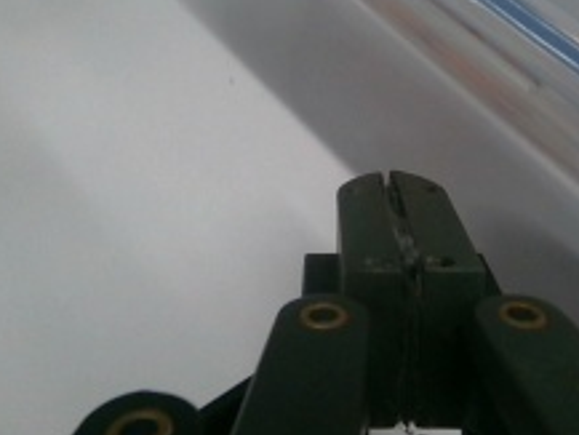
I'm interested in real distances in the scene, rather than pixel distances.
The vector from the point at (44, 273) to the point at (209, 142) has a length of 5.4 centimeters.
Along the camera's viewing axis, the point at (86, 201) is 15.9 centimeters out.
The camera is separated from the point at (444, 233) by 8.6 centimeters.
The point at (70, 204) appears at a camera distance of 16.0 centimeters.
